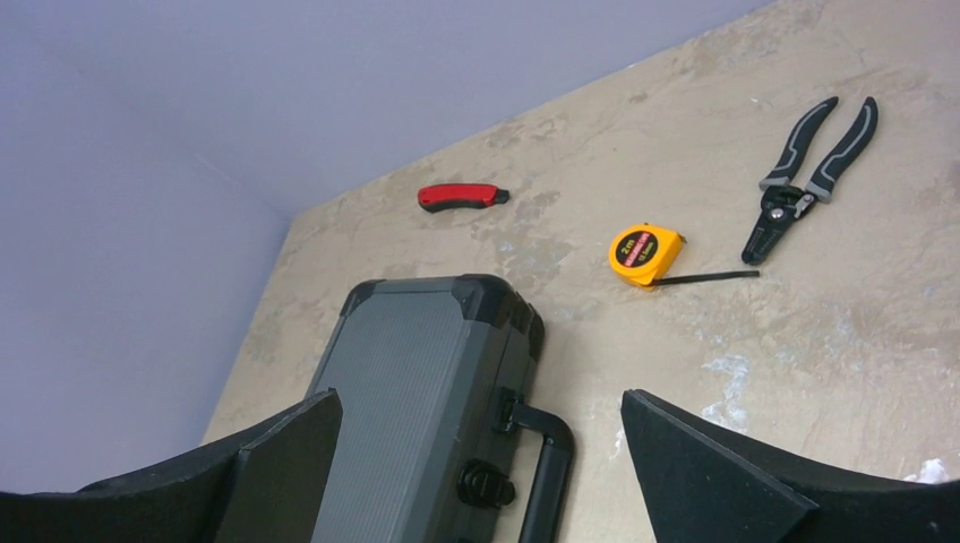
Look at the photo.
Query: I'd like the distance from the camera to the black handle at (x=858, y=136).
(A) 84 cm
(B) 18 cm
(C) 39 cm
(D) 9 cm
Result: C
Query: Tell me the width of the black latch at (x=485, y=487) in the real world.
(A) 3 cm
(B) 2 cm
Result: A
